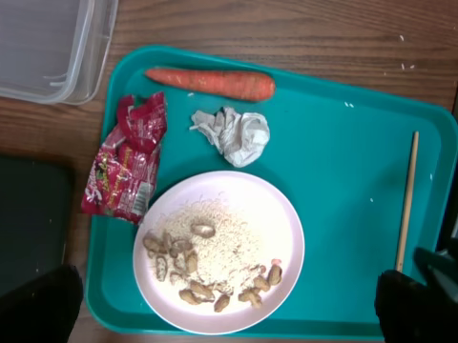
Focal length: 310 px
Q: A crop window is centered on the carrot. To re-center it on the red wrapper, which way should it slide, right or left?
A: left
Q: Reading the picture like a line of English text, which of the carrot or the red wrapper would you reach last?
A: the carrot
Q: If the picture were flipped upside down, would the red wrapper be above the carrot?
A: yes
